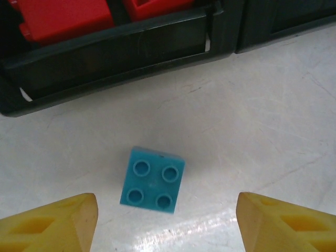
lateral move to align with the containers at (121, 52): left 2.1 cm
gripper approach distance the containers at (121, 52): 3.2 cm
